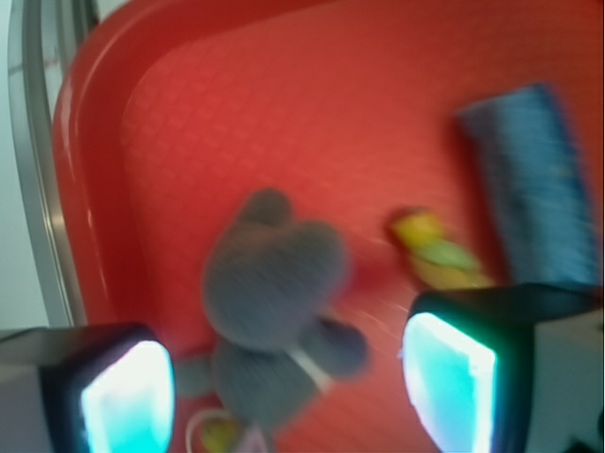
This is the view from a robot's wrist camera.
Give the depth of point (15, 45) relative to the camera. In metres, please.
0.112 meters

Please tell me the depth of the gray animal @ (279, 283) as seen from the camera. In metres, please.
0.067 meters

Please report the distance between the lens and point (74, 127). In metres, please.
0.099 meters

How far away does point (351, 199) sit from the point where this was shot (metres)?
0.105 meters

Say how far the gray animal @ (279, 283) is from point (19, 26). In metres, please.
0.154 meters

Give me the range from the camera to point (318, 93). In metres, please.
0.108 meters

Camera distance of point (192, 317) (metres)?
0.106 meters

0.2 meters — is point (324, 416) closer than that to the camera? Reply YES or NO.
YES

